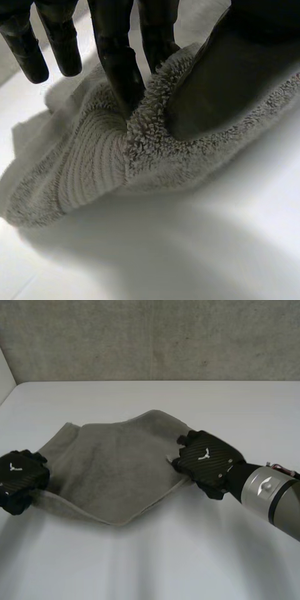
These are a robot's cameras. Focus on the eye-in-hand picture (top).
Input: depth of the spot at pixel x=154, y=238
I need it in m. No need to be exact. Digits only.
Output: 0.19
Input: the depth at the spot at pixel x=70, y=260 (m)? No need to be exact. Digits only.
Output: 0.21
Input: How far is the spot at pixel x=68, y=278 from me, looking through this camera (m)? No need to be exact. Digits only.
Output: 0.20
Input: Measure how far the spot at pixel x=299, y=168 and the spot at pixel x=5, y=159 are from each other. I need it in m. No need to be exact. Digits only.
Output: 0.36
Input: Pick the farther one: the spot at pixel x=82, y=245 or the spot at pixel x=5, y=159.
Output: spot at pixel x=5, y=159
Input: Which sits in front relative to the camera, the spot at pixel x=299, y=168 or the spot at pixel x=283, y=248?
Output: spot at pixel x=283, y=248
